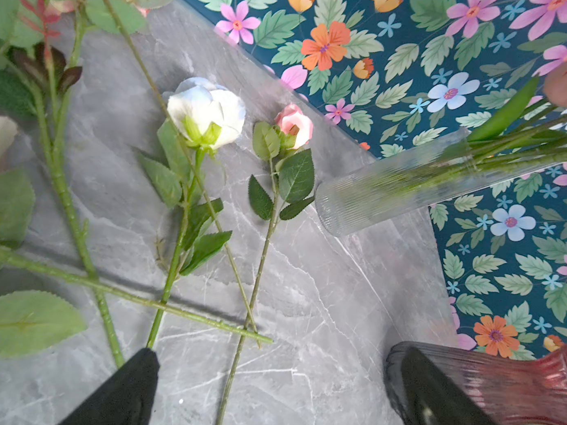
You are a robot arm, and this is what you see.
With left and right reversed by mistake, which of the vase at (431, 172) or the white rose at (200, 100) would be picked as 'the one on the left'? Answer: The vase.
Passing an item from the spot of the vase to the spot of the white rose at (200, 100), which image direction does it move: right or left? Answer: Left.
Treated as a south-up map, would the white rose at (200, 100) lie to the north of the vase? Answer: No.
With y growing downward, would a filter keeping objects whose y is smaller than the y of the white rose at (200, 100) keep the vase? Answer: No.
